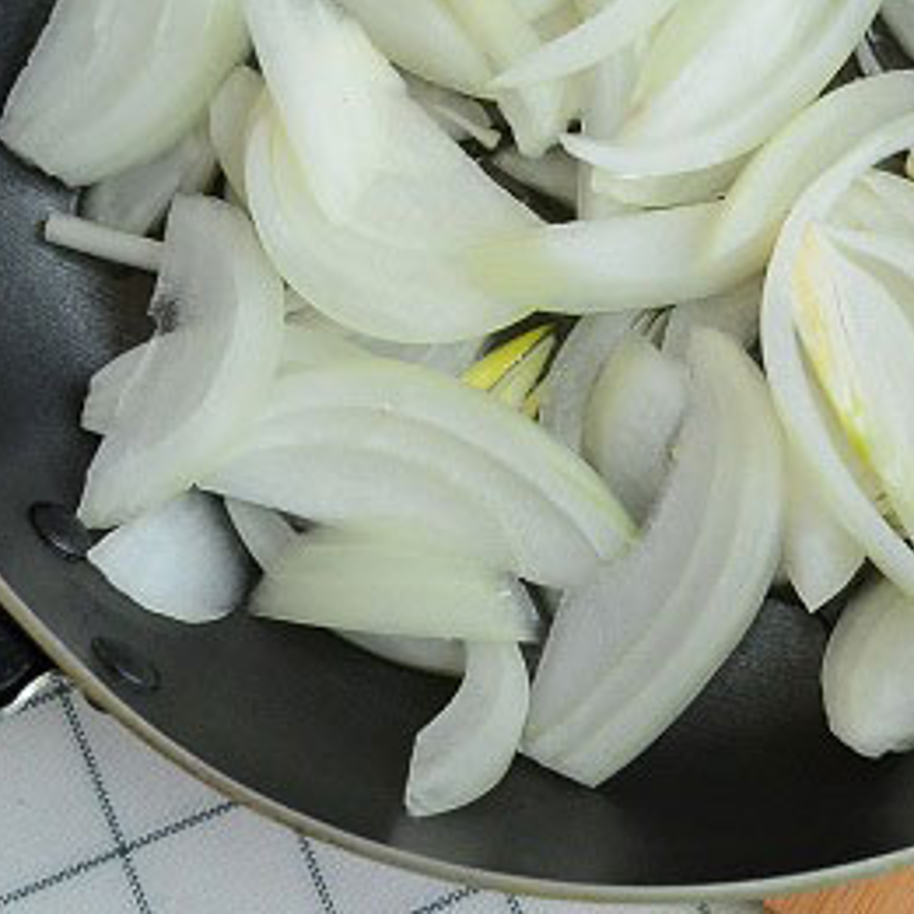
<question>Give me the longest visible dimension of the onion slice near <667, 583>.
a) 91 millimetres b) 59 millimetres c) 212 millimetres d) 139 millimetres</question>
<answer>b)</answer>
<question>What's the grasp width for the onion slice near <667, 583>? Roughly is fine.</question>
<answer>20 millimetres</answer>
